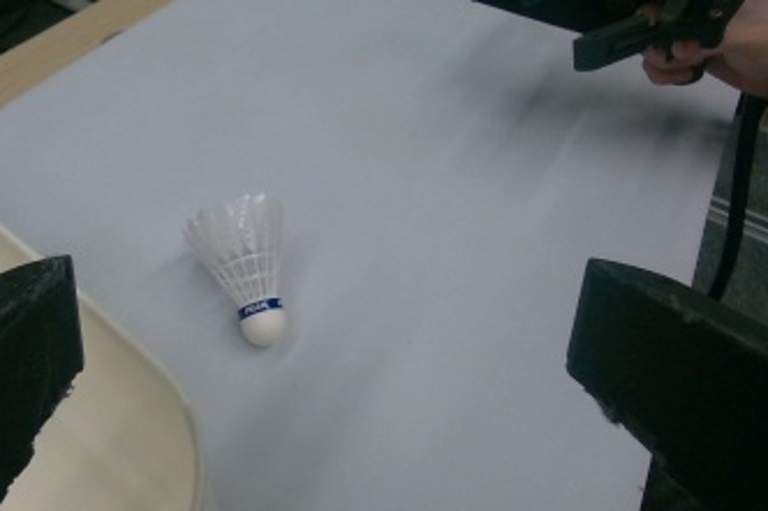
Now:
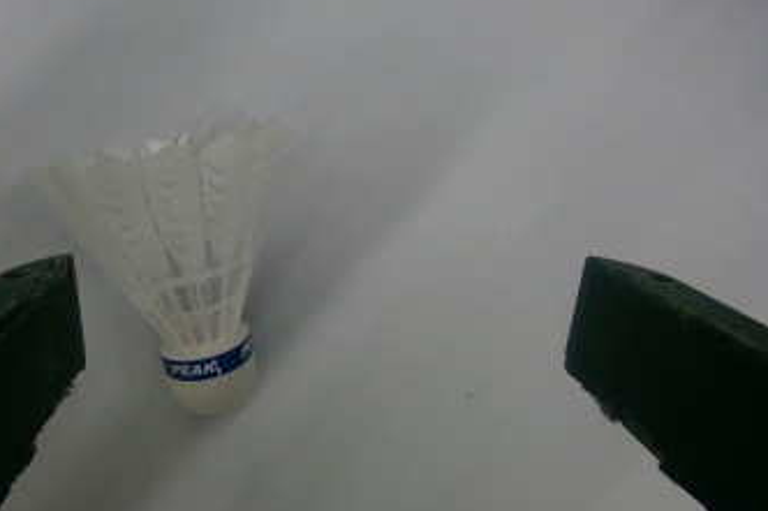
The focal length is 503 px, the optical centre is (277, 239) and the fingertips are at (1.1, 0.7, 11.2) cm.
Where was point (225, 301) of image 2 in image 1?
[263, 276]
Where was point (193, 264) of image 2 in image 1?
[238, 252]
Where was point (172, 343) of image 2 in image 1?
[239, 300]
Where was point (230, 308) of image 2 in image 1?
[266, 282]
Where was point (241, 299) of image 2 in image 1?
[276, 276]
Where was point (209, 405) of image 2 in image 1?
[259, 337]
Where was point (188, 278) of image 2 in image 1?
[238, 259]
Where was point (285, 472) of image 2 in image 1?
[309, 390]
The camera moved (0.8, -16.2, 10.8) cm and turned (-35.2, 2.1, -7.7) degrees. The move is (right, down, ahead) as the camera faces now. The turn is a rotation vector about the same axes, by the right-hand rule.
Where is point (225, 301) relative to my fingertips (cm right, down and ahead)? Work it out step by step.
Match in image 1: (263, 276)
Lens distortion: small
Without the rotation = (263, 276) rotated by (35.2, -2.1, 7.7) degrees = (258, -67)
Disparity in y = -67 - 301 = -368 px
Pixels from centre = -67 - 239 = -306 px
Depth = (focal length * move down - pixels from centre * move ahead) / disparity = (503 * (-16.2) - (-306) * 10.8) / (-368) = (-8148.6 - (-3304.8)) / (-368) = -4843.8 / (-368) = 13.2 cm
Right of the camera = (x - centre x) * depth / focal length = (225 - 277) * 13.2 / 503 = -1.4 cm
Down from the camera = (y - centre y) * depth / focal length = (301 - 239) * 13.2 / 503 = 1.6 cm
From the fingertips = (right, down, depth) - fingertips = (-1.4, 1.6, 13.2) - (1.1, 0.7, 11.2) = (-2.5, 0.9, 2.0) cm
Is that point where the fingertips would close? no
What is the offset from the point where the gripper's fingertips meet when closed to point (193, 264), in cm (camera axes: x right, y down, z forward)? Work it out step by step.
Match in image 1: (238, 252)
Lens distortion: small
Without the rotation = (238, 252) rotated by (35.2, -2.1, 7.7) degrees = (232, -105)
Disparity in y = -105 - 264 = -369 px
Pixels from centre = -105 - 239 = -344 px
Depth = (focal length * move down - pixels from centre * move ahead) / disparity = (503 * (-16.2) - (-344) * 10.8) / (-369) = (-8148.6 - (-3715.2)) / (-369) = -4433.4 / (-369) = 12.0 cm
Right of the camera = (x - centre x) * depth / focal length = (193 - 277) * 12.0 / 503 = -2.0 cm
Down from the camera = (y - centre y) * depth / focal length = (264 - 239) * 12.0 / 503 = 0.6 cm
From the fingertips = (right, down, depth) - fingertips = (-2.0, 0.6, 12.0) - (1.1, 0.7, 11.2) = (-3.1, -0.1, 0.8) cm
Is that point where the fingertips would close? maybe
